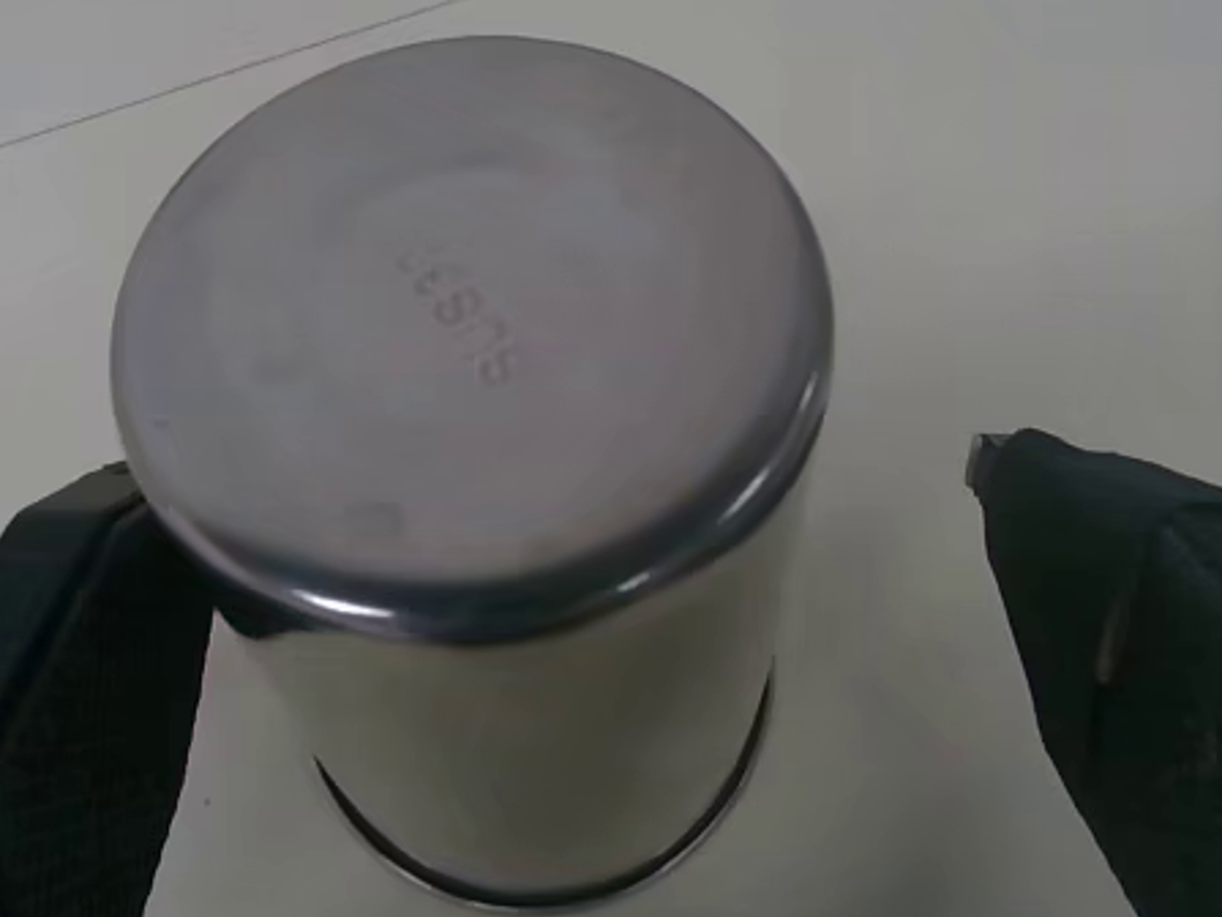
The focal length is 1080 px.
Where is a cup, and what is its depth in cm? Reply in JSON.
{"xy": [478, 457], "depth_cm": 6.4}
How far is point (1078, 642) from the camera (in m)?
0.077
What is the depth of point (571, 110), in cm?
7.7
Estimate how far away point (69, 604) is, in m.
0.065
